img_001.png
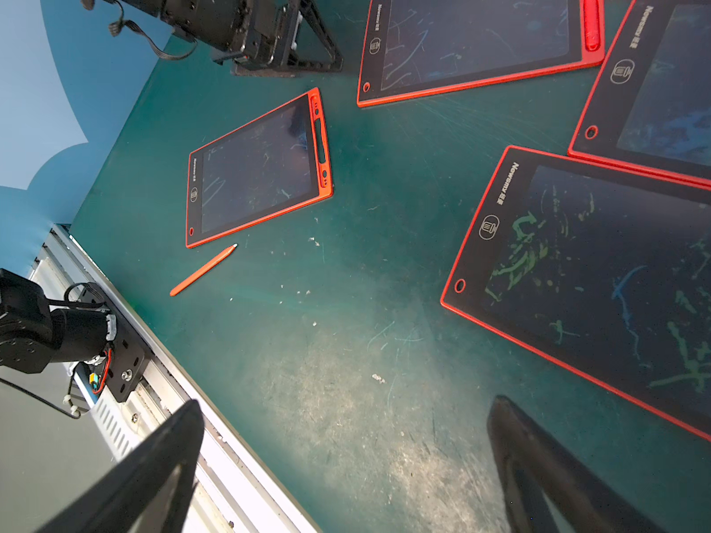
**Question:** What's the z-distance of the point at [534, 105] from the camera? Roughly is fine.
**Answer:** Estimated at 27 cm.

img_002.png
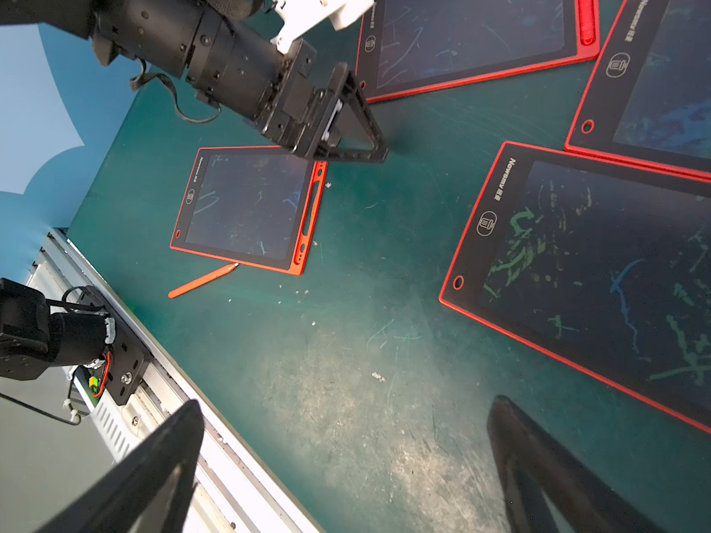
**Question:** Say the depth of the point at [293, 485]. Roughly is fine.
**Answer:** Somewhere near 28 cm.

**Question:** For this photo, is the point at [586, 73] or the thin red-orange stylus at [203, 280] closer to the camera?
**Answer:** The point at [586, 73] is in front.

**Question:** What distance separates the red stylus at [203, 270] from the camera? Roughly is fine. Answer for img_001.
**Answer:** 38 cm, roughly.

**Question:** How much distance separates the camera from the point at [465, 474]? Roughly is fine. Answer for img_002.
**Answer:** Depth: 23 cm.

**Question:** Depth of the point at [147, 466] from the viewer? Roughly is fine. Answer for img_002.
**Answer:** 7 cm or so.

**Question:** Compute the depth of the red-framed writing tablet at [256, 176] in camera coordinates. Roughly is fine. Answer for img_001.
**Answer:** About 38 cm from the camera.

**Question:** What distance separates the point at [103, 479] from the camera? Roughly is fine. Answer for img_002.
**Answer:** 6 cm from the camera.

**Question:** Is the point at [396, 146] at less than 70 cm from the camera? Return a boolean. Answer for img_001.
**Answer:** True

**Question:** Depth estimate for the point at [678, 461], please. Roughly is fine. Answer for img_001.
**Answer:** About 20 cm.

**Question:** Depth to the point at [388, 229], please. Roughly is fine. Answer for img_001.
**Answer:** 30 cm, roughly.

